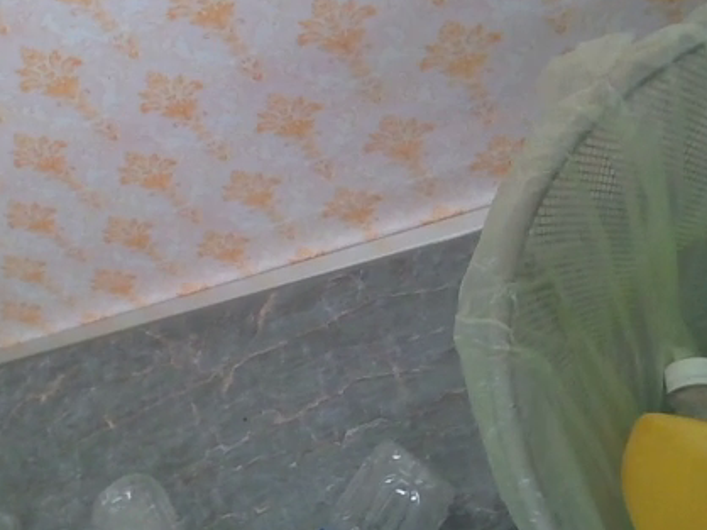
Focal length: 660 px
lateral correction for the bin @ column 538, row 353 ... Right.
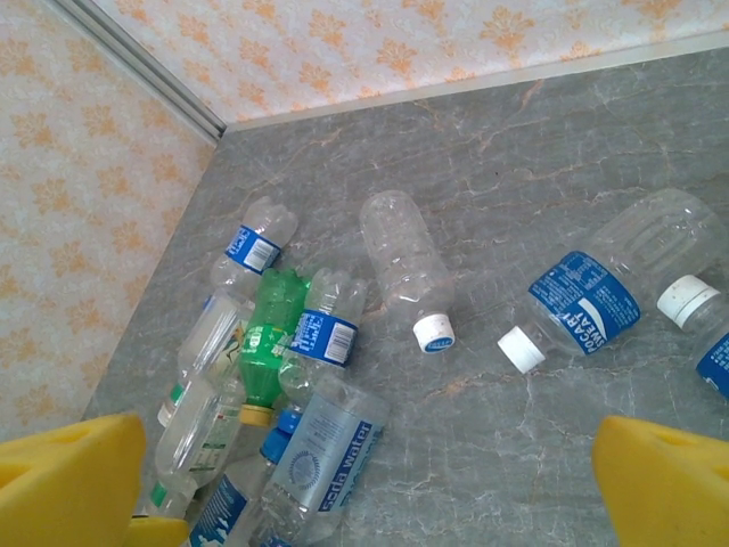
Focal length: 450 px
lateral correction for the Pocari bottle ... Right.
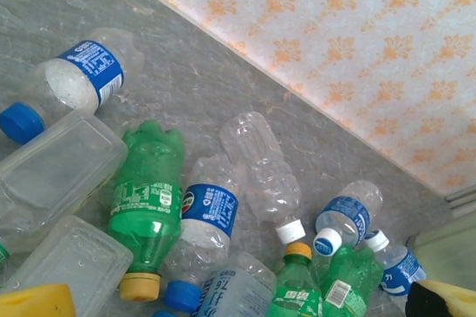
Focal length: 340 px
lateral correction for the yellow-capped green bottle ... Left.
